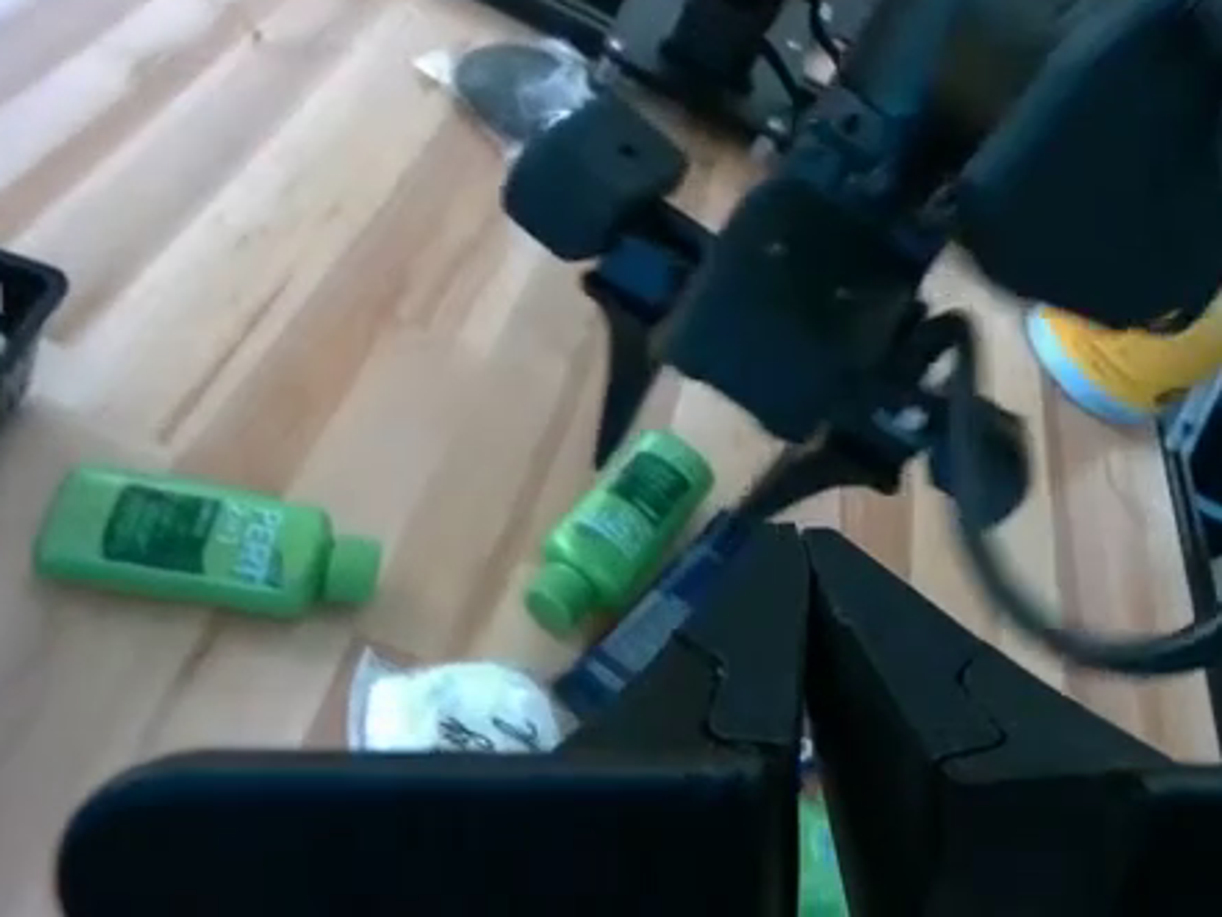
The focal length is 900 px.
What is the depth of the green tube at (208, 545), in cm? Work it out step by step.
True size ≈ 3.8 cm
Edge pixels: (199, 602), (219, 485)
Size in the image = √((219 − 199)² + (602 − 485)²) = 119 px
Depth = focal length × true size ÷ size in the image = 900 × 3.8 ÷ 119 = 28.7 cm
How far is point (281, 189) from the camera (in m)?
0.406
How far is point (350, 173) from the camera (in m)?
0.429
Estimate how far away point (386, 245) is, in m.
0.414
